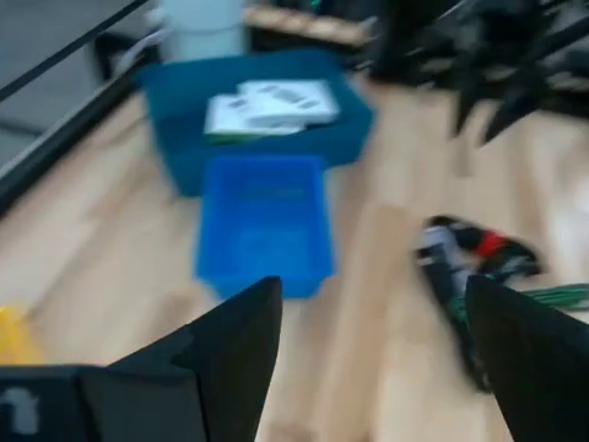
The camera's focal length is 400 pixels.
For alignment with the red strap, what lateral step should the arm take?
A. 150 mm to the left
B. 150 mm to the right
B.
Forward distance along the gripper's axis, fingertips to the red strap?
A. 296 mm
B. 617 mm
A.
